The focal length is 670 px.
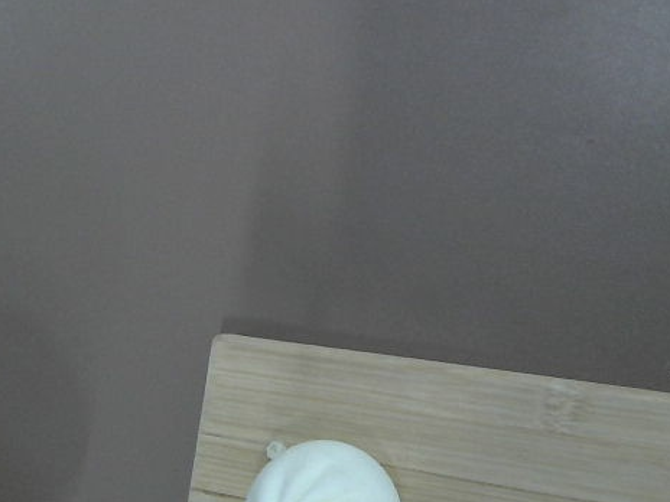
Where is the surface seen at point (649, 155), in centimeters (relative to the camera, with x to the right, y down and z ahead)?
(12.8, -3.9, 26.5)

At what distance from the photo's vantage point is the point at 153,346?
1.026 feet

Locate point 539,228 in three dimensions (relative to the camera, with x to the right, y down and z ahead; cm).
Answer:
(8.5, -0.9, 27.3)

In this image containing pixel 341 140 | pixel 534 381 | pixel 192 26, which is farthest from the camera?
pixel 192 26

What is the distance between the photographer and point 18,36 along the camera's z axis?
355 millimetres

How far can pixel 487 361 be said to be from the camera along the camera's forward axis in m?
0.271

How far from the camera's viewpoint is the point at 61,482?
1.038ft

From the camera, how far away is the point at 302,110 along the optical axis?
0.308 m

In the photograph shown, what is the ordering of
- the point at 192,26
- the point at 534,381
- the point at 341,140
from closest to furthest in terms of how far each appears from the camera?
the point at 534,381 → the point at 341,140 → the point at 192,26

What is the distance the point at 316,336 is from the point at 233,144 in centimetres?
9.8

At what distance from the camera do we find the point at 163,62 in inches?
13.02

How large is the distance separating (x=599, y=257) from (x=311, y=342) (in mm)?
127

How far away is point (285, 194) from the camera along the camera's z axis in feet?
1.002

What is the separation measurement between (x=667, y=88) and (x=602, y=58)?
0.096 feet

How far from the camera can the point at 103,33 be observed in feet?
1.121

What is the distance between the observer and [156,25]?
1.096ft

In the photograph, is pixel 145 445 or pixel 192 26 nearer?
pixel 145 445

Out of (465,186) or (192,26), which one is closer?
(465,186)

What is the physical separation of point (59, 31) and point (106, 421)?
0.196 meters

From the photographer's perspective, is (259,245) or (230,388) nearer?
(230,388)

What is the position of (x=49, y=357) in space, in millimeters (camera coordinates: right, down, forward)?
(-135, 51, 327)

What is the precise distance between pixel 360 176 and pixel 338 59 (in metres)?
0.056

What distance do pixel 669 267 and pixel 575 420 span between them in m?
0.073
